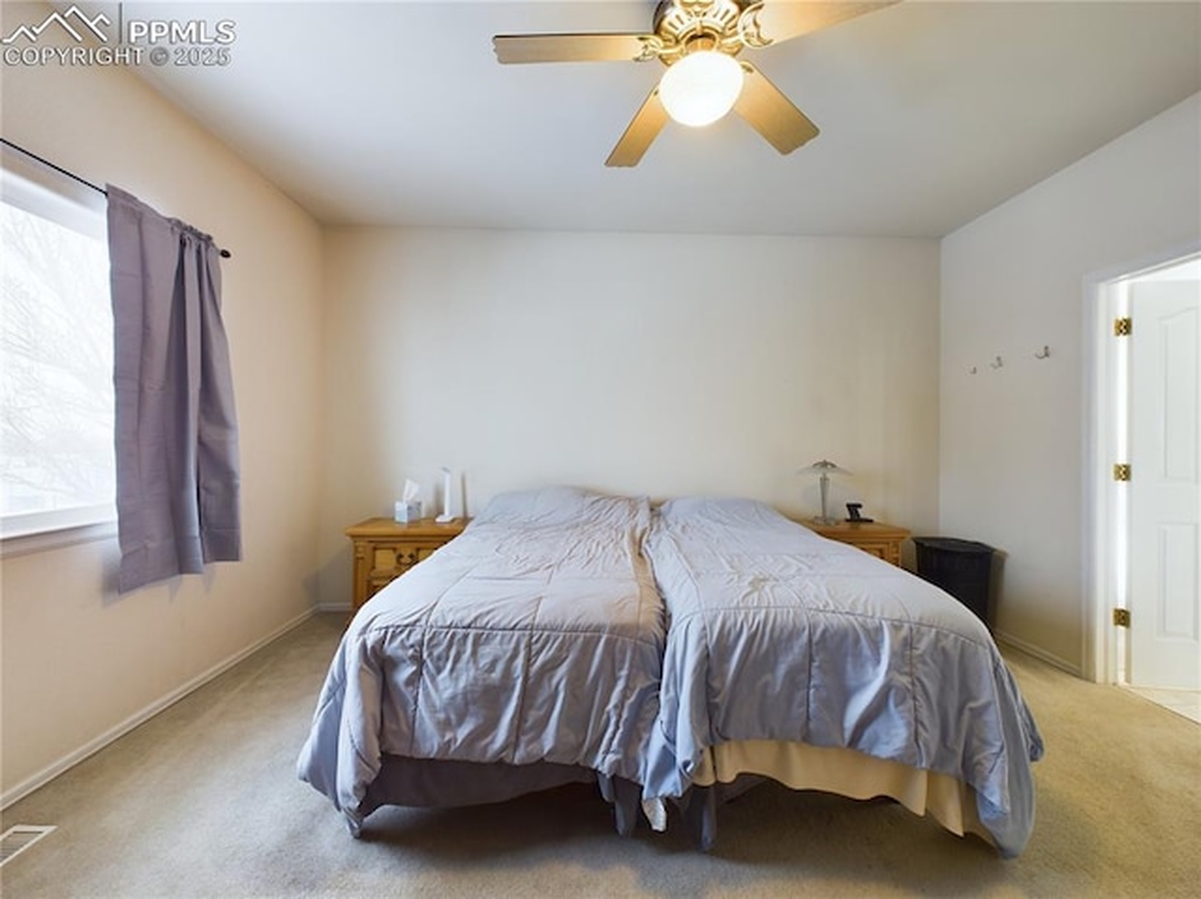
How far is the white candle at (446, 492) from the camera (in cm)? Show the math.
Edge pixels: (445, 467), (445, 523)
Physical size ≈ 36.8 cm
Apparent size = 523 - 467 = 56 px
Focal length ≈ 460 px
Depth = focal length · physical size / apparent size = 460 · 36.8 / 56 = 302.3 cm
